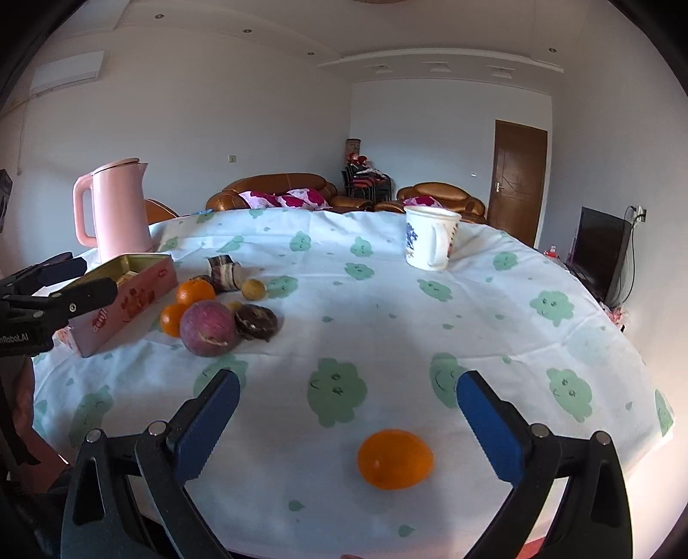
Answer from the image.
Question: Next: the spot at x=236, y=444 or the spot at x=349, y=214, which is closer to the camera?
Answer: Should be the spot at x=236, y=444.

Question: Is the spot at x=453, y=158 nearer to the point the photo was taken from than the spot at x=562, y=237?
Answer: no

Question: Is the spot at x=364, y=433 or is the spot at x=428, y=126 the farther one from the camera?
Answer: The spot at x=428, y=126 is further away.

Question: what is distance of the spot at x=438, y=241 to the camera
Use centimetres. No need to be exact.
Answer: 37 cm, roughly.

